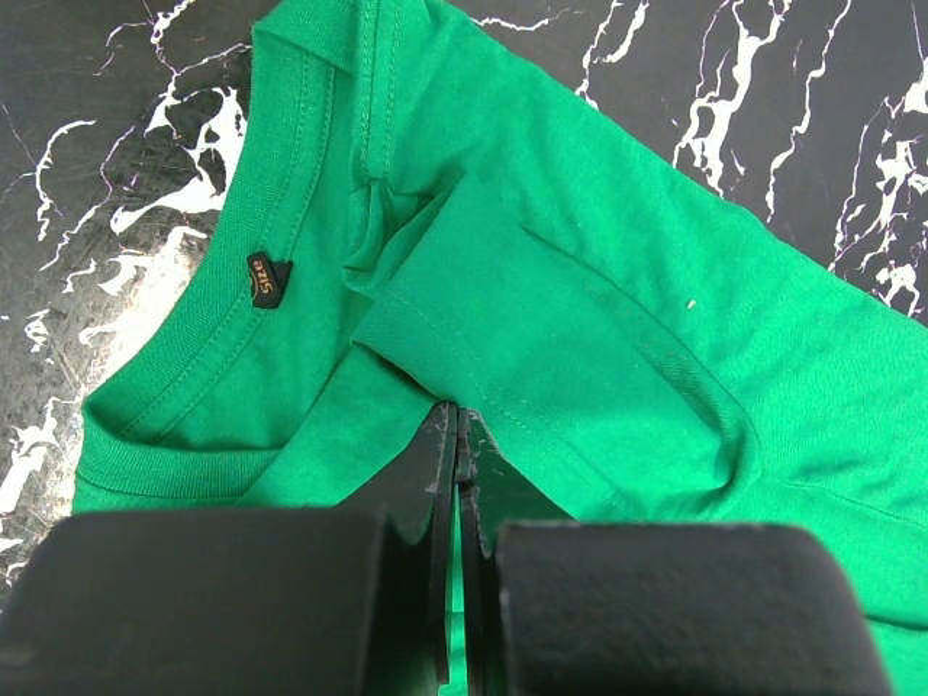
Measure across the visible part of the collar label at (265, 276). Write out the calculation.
Real size ≈ 1.7 cm
Edge pixels: (258, 308), (270, 259)
Size in the image = √((270 − 258)² + (308 − 259)²) = 50 px
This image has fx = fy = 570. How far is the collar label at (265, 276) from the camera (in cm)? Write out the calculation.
Depth = focal length × real size ÷ size in the image = 570 × 1.7 ÷ 50 = 19.4 cm
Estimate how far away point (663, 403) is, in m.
0.217
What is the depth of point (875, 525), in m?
0.282
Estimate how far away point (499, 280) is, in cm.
19.4
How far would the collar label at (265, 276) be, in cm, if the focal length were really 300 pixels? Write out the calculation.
Depth = focal length × real size ÷ size in the image = 300 × 1.7 ÷ 50 = 10.2 cm
